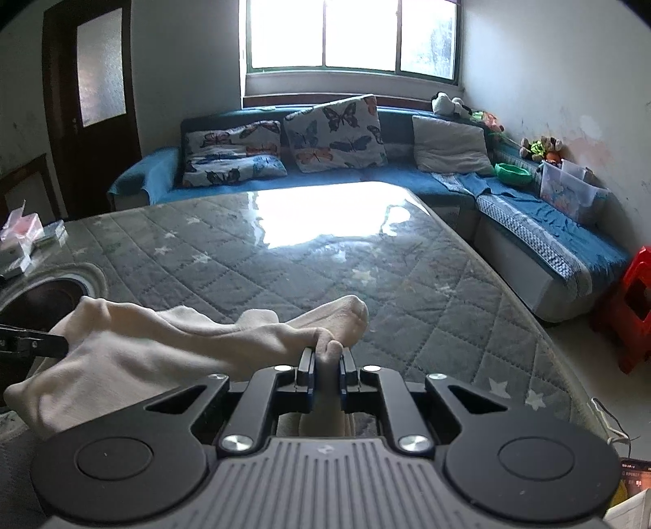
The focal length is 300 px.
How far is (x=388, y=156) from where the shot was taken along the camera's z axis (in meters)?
1.916

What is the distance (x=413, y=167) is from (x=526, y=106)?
45.08 inches

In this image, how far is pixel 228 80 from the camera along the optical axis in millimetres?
1638

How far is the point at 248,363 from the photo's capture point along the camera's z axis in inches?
6.78

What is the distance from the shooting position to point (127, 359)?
0.174m

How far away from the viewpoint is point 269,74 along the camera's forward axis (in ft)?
6.828

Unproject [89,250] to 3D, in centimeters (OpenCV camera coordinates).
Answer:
(-38.4, -5.3, 38.0)

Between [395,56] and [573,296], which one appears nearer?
[573,296]

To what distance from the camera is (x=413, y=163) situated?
192.5 centimetres

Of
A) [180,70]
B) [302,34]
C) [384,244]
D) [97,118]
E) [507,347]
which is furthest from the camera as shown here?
[302,34]

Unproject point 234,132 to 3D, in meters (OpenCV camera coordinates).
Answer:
(-0.567, -0.935, 1.655)

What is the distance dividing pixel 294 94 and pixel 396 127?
828 mm

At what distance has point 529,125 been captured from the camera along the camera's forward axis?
1.689 m

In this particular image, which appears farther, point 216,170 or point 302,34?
point 302,34

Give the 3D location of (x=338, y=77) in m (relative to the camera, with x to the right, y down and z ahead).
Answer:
(0.111, -1.774, 2.185)

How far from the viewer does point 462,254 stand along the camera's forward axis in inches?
14.40

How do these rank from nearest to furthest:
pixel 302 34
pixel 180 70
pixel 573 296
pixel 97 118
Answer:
pixel 573 296, pixel 180 70, pixel 97 118, pixel 302 34

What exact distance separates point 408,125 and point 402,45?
122.0 centimetres

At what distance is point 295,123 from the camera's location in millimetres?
1700

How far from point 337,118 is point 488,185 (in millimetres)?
1024

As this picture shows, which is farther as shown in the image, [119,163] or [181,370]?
[119,163]

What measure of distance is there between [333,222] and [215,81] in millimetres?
1898

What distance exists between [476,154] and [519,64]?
971mm
